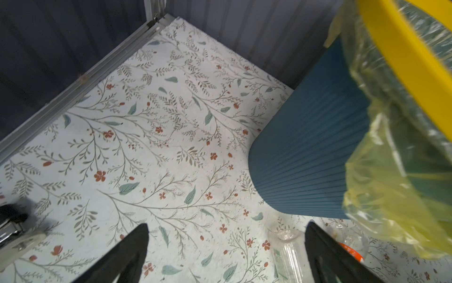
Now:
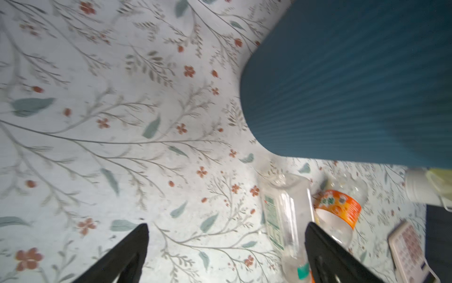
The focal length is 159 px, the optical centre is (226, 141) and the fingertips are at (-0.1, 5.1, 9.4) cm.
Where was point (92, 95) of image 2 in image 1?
[157, 178]
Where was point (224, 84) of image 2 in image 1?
[237, 161]
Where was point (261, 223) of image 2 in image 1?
[275, 276]
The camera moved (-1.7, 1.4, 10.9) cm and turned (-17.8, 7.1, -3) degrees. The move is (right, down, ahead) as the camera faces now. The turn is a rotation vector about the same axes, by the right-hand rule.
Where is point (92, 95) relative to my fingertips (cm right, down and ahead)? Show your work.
In image 1: (157, 178)
Lens distortion: small
Corrected for the turn = (157, 178) rotated by (17.8, -7.1, 3) degrees = (133, 124)
Shift in x = 133 - 92 = 41 px
Pixels from centre = 133 - 226 = -93 px
Depth = (focal length * move right - pixels from centre * move ahead) / shift = (159 * (-1.7) - (-93) * 10.9) / 41 = (-270.3 - (-1013.7)) / 41 = 743.4 / 41 = 18.1 cm
Right of the camera ~ -15.3 cm
Down from the camera ~ -4.9 cm
From the fingertips = (right, down, depth) - fingertips = (-15.3, -4.9, 18.1) - (-0.1, 5.1, 9.4) = (-15.2, -10.0, 8.7) cm
Between the fingers? no
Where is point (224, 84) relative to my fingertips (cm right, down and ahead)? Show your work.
In image 1: (237, 161)
Lens distortion: small, but non-square pixels can throw off triangulation
Depth by eye ~ 25.2 cm
Right of the camera ~ -0.3 cm
Down from the camera ~ -8.5 cm
From the fingertips = (right, down, depth) - fingertips = (-0.3, -8.5, 25.2) - (-0.1, 5.1, 9.4) = (-0.2, -13.6, 15.8) cm
Between the fingers? no
